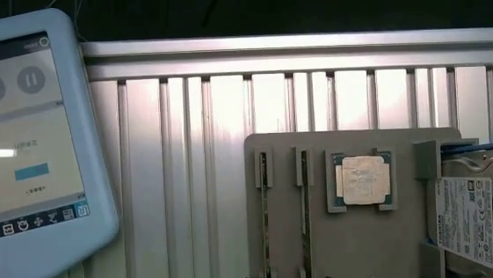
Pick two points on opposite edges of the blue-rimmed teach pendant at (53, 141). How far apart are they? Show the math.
Real size ≈ 22.8 cm
Opposite edges: (53, 9), (53, 276)
Size in the image = 276 − 9 = 267 px
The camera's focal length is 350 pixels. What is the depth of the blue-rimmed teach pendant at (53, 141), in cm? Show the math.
Distance = focal length × real size ÷ size in the image = 350 × 22.8 ÷ 267 = 29.9 cm
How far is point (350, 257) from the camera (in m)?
0.324
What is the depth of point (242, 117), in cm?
33.0
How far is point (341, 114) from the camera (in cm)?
33.2
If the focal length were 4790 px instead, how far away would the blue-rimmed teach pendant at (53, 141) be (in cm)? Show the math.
Distance = focal length × real size ÷ size in the image = 4790 × 22.8 ÷ 267 = 409.0 cm
